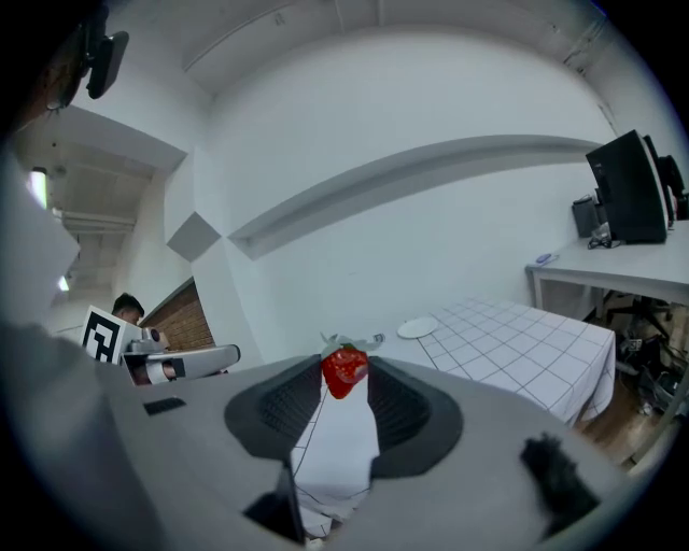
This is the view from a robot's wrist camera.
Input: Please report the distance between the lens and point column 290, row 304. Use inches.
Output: approx. 35.4 in
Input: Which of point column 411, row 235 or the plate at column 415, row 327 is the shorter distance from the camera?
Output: the plate at column 415, row 327
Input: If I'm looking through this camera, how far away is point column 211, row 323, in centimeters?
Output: approx. 82.7 cm
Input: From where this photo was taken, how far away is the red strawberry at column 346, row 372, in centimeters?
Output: approx. 10.1 cm
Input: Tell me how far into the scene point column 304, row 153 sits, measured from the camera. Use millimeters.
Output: approx. 663 mm
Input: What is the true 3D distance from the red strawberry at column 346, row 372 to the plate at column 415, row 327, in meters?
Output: approx. 0.561 m
